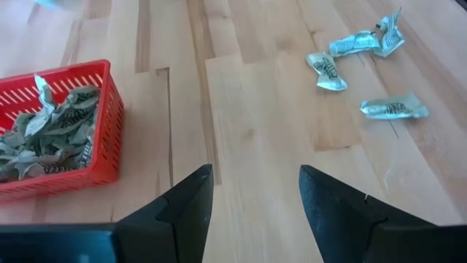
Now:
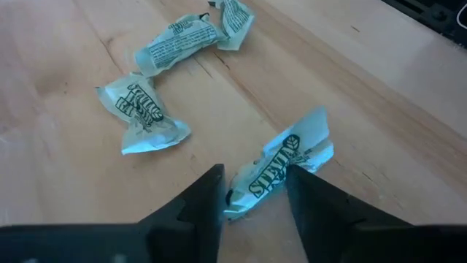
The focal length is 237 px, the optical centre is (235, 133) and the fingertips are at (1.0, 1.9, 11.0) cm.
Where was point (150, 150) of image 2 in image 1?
[328, 88]
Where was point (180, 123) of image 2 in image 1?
[343, 82]
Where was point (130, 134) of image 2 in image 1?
[321, 78]
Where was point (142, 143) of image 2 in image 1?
[326, 83]
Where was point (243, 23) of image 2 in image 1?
[395, 42]
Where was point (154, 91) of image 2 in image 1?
[334, 64]
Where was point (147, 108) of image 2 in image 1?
[330, 70]
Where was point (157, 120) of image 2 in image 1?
[334, 76]
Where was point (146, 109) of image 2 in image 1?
[329, 70]
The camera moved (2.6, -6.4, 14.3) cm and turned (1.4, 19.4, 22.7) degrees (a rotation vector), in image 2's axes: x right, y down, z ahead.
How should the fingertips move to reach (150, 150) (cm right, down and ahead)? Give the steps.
Match in image 1: (328, 88)
Lens distortion: small
With the camera's turn undone = (328, 88) rotated by (-1.4, -19.4, -22.7) degrees = (224, 81)
Shift in x = 224 − 150 = 74 px
Pixels from centre = 224 − 235 = -11 px
Depth = (focal length × move right − pixels from centre × move ahead) ÷ shift = (237 × 2.6 − (-11) × 14.3) ÷ 74 = (616.2 − (-157.3)) ÷ 74 = 773.5 ÷ 74 = 10.5 cm
Right of the camera = (x − centre x) × depth ÷ focal length = (150 − 235) × 10.5 ÷ 237 = -3.8 cm
Down from the camera = (y − centre y) × depth ÷ focal length = (150 − 133) × 10.5 ÷ 237 = 0.8 cm
Offset = (right, down, depth) − fingertips = (-3.8, 0.8, 10.5) − (1.0, 1.9, 11.0) = (-4.8, -1.1, -0.5) cm
Between the fingers? maybe
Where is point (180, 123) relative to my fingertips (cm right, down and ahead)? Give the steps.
Match in image 1: (343, 82)
Lens distortion: small
With the camera's turn undone = (343, 82) rotated by (-1.4, -19.4, -22.7) degrees = (234, 72)
Shift in x = 234 − 180 = 54 px
Pixels from centre = 234 − 235 = -1 px
Depth = (focal length × move right − pixels from centre × move ahead) ÷ shift = (237 × 2.6 − (-1) × 14.3) ÷ 54 = (616.2 − (-14.3)) ÷ 54 = 630.5 ÷ 54 = 11.7 cm
Right of the camera = (x − centre x) × depth ÷ focal length = (180 − 235) × 11.7 ÷ 237 = -2.7 cm
Down from the camera = (y − centre y) × depth ÷ focal length = (123 − 133) × 11.7 ÷ 237 = -0.5 cm
Offset = (right, down, depth) − fingertips = (-2.7, -0.5, 11.7) − (1.0, 1.9, 11.0) = (-3.7, -2.4, 0.7) cm
Between the fingers? no
